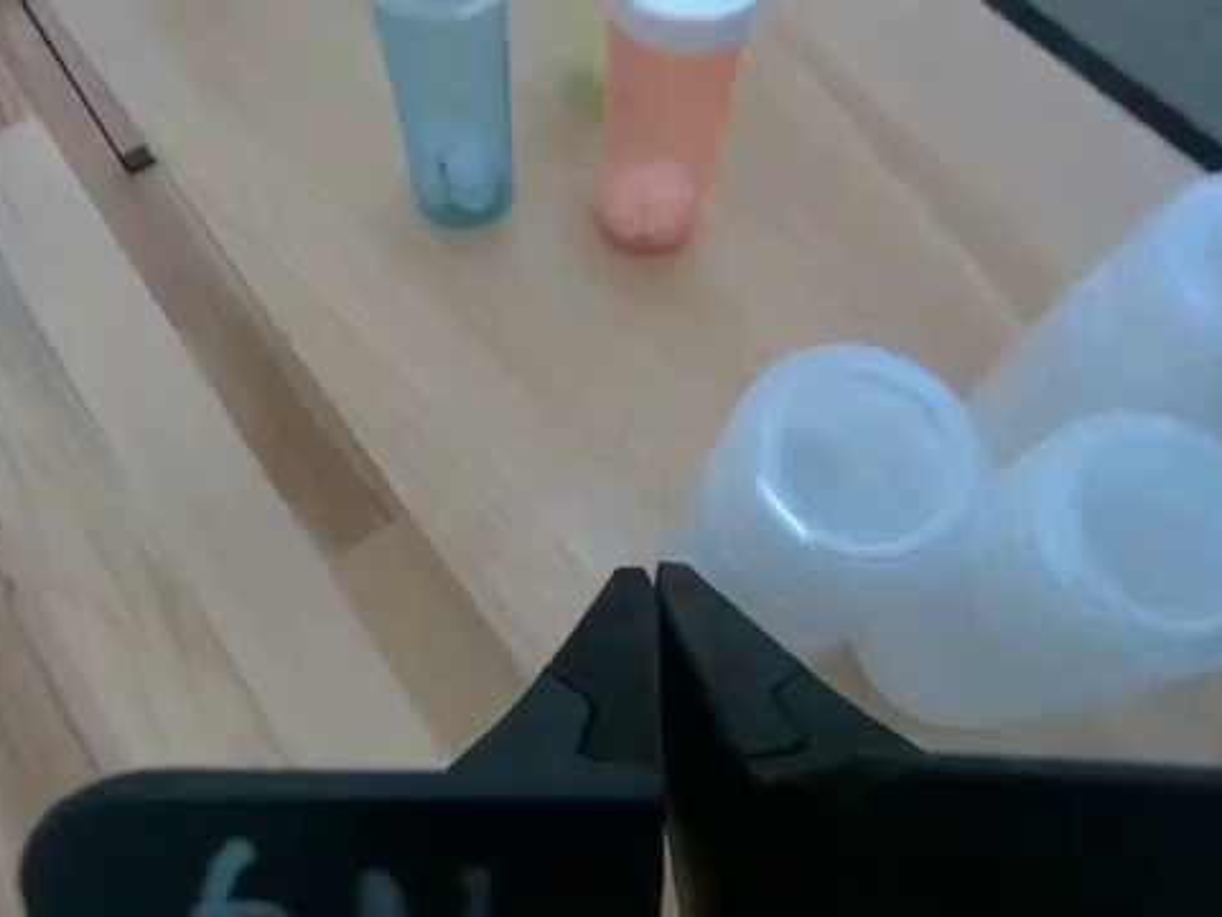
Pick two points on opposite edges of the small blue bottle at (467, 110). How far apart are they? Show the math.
Physical span ≈ 2.2 cm
Edges: (395, 114), (510, 109)
Span in the image = √((510 − 395)² + (114 − 109)²) = 115 px
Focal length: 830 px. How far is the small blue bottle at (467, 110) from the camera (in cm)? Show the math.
Distance = focal length × physical span / span in the image = 830 × 2.2 / 115 = 15.9 cm
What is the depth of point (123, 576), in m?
0.304
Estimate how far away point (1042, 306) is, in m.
0.179
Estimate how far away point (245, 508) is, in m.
0.315
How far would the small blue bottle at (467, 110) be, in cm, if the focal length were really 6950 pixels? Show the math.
Distance = focal length × physical span / span in the image = 6950 × 2.2 / 115 = 133.0 cm
